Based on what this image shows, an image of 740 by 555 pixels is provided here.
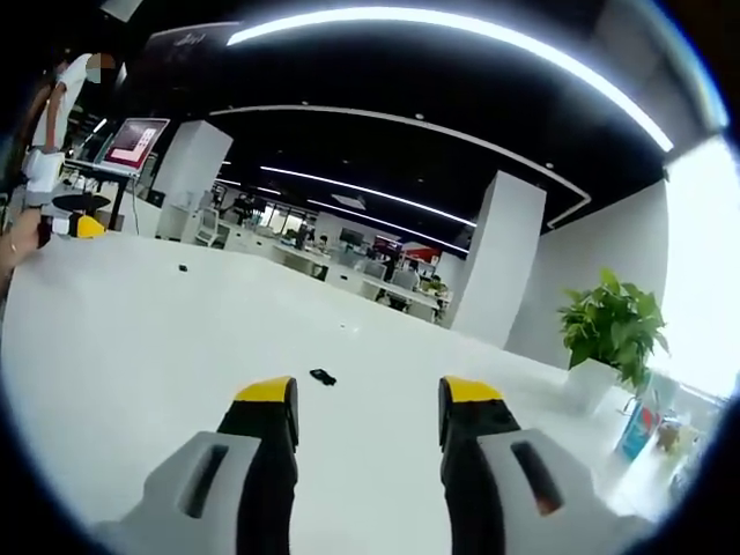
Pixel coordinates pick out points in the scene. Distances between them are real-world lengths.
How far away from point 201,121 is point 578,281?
6067mm

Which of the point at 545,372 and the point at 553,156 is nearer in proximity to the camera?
the point at 545,372

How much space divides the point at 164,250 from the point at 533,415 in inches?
37.14

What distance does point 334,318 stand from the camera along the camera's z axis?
0.569 m

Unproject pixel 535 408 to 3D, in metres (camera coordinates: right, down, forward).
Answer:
(0.326, 0.259, 0.342)

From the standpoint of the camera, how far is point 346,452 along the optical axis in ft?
0.525

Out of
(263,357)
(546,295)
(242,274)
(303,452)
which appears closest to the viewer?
(303,452)

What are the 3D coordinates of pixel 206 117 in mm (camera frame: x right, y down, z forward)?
(-2886, -2815, 2875)

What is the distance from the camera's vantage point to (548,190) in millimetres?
2170

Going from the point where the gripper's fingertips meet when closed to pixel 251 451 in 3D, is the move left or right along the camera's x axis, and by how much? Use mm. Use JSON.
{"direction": "left", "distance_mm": 46}

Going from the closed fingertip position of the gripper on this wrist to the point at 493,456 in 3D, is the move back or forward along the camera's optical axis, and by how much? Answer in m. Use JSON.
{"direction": "back", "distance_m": 0.080}

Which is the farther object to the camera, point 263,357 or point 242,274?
point 242,274

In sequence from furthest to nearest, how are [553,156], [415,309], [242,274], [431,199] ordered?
[431,199], [415,309], [553,156], [242,274]

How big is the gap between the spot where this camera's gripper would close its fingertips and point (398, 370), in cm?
27.6

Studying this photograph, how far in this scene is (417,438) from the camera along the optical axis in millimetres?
206

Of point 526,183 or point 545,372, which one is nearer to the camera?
point 545,372

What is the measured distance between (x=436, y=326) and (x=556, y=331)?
2.014 m

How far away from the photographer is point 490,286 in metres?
2.330

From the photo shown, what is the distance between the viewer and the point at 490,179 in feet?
8.710

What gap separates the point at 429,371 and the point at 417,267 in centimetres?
393.5

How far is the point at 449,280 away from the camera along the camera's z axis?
4264 millimetres

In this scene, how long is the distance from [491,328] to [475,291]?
0.443 m

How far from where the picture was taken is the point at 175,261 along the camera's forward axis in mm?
455

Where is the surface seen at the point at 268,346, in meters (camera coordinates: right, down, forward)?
(-0.137, 0.095, 0.301)

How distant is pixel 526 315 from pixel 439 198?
2.330 m

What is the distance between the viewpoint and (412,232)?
168.46 inches

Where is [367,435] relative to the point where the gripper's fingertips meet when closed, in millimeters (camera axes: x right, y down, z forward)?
(-14, 93, 65)
